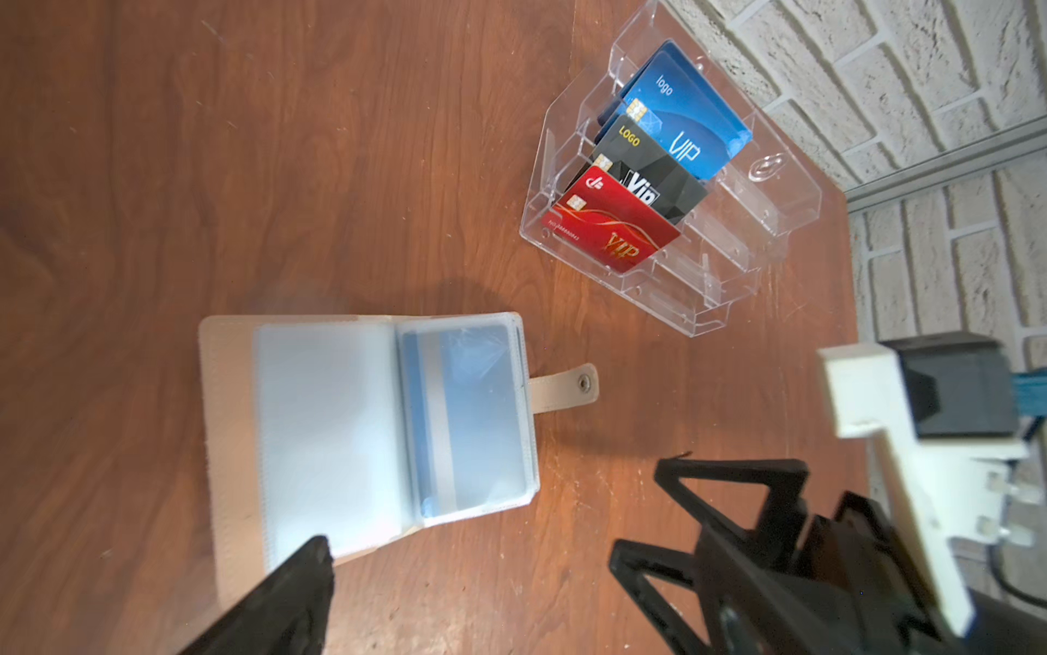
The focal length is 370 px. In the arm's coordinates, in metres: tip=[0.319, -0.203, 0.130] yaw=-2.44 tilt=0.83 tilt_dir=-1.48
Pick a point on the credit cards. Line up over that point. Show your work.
Credit cards: pixel (470, 420)
Spot straight below the gripper: (401, 479)
Error right in the picture ≈ 0.032 m
Error up in the picture ≈ 0.027 m
Picture right, in the arm's axes = (cos(yaw), sin(yaw)) = (cos(-2.44), sin(-2.44)) = (-0.764, -0.645)
Picture up, in the arm's axes = (-sin(yaw), cos(yaw)) = (0.645, -0.764)
Move = error right × picture right + error up × picture up = 0.032 × (-0.764, -0.645) + 0.027 × (0.645, -0.764) = (-0.007, -0.041) m
Target = tip + move = (0.319, -0.203) + (-0.007, -0.041) = (0.312, -0.244) m
Distance to move = √((-0.007)² + (-0.041)²) = 0.042 m
Lined up before the move (within 0.02 m)? 0.042 ≥ 0.02, so no
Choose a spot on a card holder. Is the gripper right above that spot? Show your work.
Card holder: pixel (237, 431)
Spot straight below the gripper: (401, 479)
Error right in the picture ≈ -0.069 m
Error up in the picture ≈ 0.023 m
Picture right, in the arm's axes = (cos(yaw), sin(yaw)) = (cos(-2.44), sin(-2.44)) = (-0.764, -0.645)
Picture up, in the arm's axes = (-sin(yaw), cos(yaw)) = (0.645, -0.764)
Move = error right × picture right + error up × picture up = -0.069 × (-0.764, -0.645) + 0.023 × (0.645, -0.764) = (0.068, 0.027) m
Target = tip + move = (0.319, -0.203) + (0.068, 0.027) = (0.387, -0.176) m
Distance to move = √(0.068² + 0.027²) = 0.073 m
Lined up (within 0.02 m)? 0.073 ≥ 0.02, so no
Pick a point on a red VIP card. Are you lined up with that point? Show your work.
Red VIP card: pixel (611, 227)
Spot straight below the gripper: (401, 479)
Error right in the picture ≈ 0.135 m
Error up in the picture ≈ 0.152 m
Picture right, in the arm's axes = (cos(yaw), sin(yaw)) = (cos(-2.44), sin(-2.44)) = (-0.764, -0.645)
Picture up, in the arm's axes = (-sin(yaw), cos(yaw)) = (0.645, -0.764)
Move = error right × picture right + error up × picture up = 0.135 × (-0.764, -0.645) + 0.152 × (0.645, -0.764) = (-0.005, -0.203) m
Target = tip + move = (0.319, -0.203) + (-0.005, -0.203) = (0.314, -0.406) m
Distance to move = √((-0.005)² + (-0.203)²) = 0.203 m
Lined up (within 0.02 m)? 0.203 ≥ 0.02, so no
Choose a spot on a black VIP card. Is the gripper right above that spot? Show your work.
Black VIP card: pixel (658, 180)
Spot straight below the gripper: (401, 479)
Error right in the picture ≈ 0.145 m
Error up in the picture ≈ 0.171 m
Picture right, in the arm's axes = (cos(yaw), sin(yaw)) = (cos(-2.44), sin(-2.44)) = (-0.764, -0.645)
Picture up, in the arm's axes = (-sin(yaw), cos(yaw)) = (0.645, -0.764)
Move = error right × picture right + error up × picture up = 0.145 × (-0.764, -0.645) + 0.171 × (0.645, -0.764) = (0.000, -0.224) m
Target = tip + move = (0.319, -0.203) + (0.000, -0.224) = (0.319, -0.427) m
Distance to move = √(0.000² + (-0.224)²) = 0.224 m
Lined up (within 0.02 m)? 0.224 ≥ 0.02, so no
